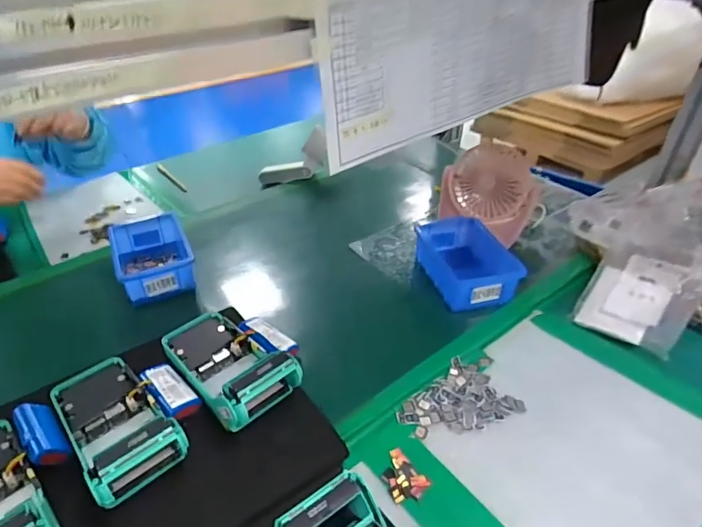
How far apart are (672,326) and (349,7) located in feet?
1.756

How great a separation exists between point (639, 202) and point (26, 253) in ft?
3.196

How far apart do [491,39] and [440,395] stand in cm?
34.5

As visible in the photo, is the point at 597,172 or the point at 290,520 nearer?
the point at 290,520

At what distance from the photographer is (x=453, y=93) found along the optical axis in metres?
0.357

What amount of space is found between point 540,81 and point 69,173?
0.901 metres

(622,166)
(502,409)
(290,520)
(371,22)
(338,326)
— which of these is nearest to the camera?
(371,22)

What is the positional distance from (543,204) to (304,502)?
660 mm

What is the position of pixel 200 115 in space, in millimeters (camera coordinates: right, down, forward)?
(-335, -329, 1014)

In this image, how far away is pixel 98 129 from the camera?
0.863 meters

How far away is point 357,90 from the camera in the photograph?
29.8 centimetres

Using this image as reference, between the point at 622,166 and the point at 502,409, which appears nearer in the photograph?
the point at 502,409

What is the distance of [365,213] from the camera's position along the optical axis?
80.4cm

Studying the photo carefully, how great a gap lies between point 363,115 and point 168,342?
35.0 cm

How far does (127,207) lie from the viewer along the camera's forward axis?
837 mm

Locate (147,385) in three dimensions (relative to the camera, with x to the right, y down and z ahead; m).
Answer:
(-0.204, 0.122, 0.453)

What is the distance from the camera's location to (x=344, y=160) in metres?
0.309

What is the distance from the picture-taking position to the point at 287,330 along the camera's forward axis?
2.078 ft

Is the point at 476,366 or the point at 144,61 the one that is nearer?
the point at 144,61

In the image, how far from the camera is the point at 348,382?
565 mm

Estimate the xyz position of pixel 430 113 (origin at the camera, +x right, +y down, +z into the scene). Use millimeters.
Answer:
(59, -111, 349)

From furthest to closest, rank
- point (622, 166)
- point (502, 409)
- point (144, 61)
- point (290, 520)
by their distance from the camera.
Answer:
1. point (622, 166)
2. point (502, 409)
3. point (290, 520)
4. point (144, 61)

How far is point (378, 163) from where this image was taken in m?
0.906
